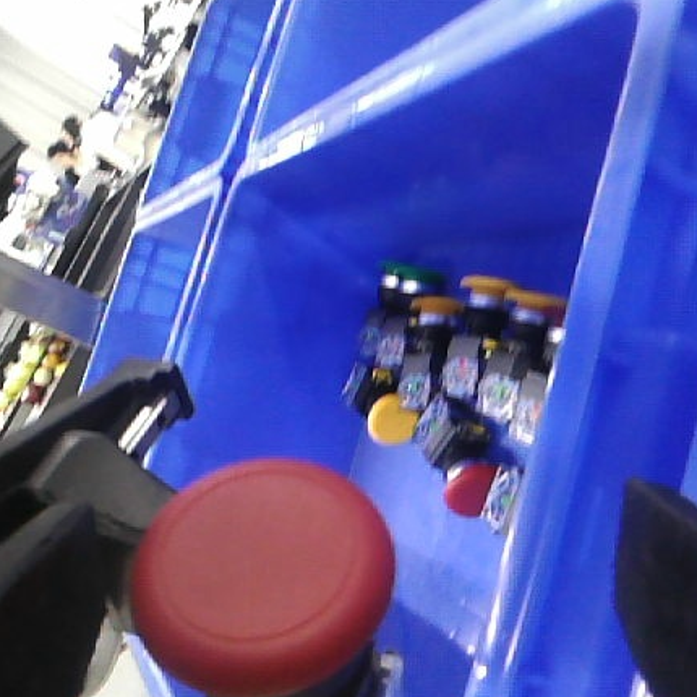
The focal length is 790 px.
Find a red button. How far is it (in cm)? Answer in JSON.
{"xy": [261, 584], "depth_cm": 12.4}
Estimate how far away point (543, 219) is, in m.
0.444
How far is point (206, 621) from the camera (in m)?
0.119
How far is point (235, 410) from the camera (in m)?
0.571
